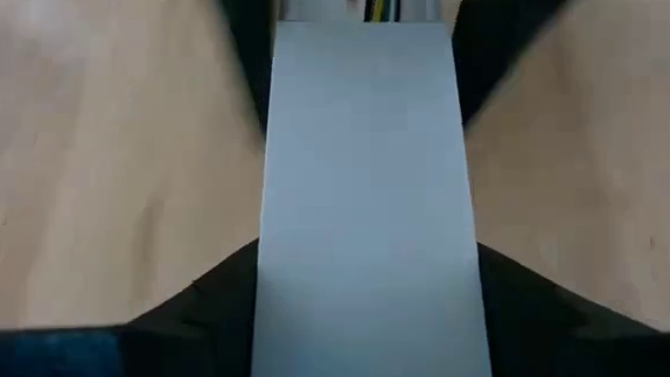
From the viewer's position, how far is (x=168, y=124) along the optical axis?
0.158m

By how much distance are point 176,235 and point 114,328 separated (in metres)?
0.109

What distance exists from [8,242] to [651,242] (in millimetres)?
234

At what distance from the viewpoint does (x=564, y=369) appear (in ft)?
0.207

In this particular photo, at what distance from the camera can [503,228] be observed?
0.136m

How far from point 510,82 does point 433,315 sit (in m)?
0.119

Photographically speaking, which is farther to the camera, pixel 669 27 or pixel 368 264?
pixel 669 27

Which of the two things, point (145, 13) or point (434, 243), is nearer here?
point (434, 243)

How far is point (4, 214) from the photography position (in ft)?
0.477

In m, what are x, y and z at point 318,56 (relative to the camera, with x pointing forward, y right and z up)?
(0.093, -0.004, 0.032)

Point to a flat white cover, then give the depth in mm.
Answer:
(368, 204), 83 mm

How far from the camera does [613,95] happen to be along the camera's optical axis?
15.3 cm

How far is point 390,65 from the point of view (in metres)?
0.093

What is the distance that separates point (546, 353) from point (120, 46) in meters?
0.198

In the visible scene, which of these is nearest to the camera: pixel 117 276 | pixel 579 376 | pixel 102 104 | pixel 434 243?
pixel 579 376

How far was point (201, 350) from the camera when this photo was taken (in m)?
0.056

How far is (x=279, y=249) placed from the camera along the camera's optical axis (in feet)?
0.262

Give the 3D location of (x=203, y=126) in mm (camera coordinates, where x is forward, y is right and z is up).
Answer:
(157, -54, 26)
